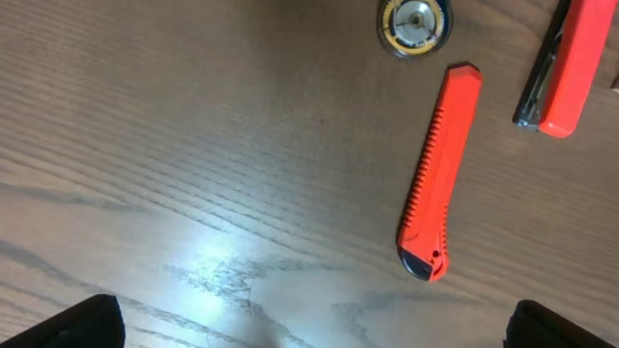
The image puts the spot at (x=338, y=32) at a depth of 27.4 centimeters.
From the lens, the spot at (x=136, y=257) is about 28.9 centimeters away.
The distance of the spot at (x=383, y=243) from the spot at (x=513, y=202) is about 9.8 centimeters.
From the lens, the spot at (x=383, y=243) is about 29.7 centimeters away.
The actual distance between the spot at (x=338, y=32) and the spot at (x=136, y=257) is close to 20.5 centimeters.
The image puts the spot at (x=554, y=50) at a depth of 26.8 centimeters.
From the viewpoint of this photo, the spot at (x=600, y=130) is 29.3 centimeters away.
